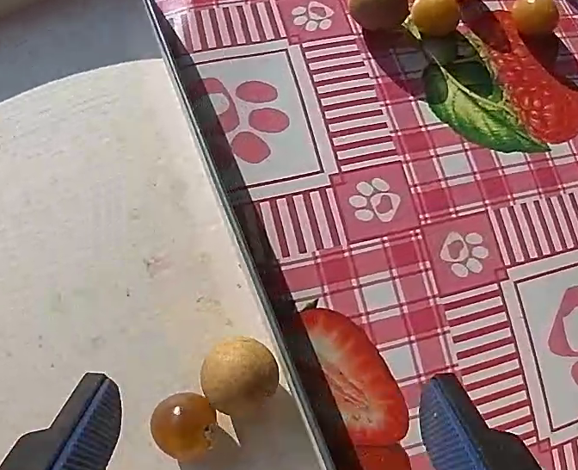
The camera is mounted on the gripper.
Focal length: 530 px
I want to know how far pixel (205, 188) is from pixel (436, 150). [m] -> 0.095 m
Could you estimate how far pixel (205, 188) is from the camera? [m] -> 0.202 m
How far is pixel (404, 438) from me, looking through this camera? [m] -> 0.180 m
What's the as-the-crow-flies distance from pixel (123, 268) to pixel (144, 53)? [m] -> 0.096 m
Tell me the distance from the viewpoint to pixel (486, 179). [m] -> 0.209 m
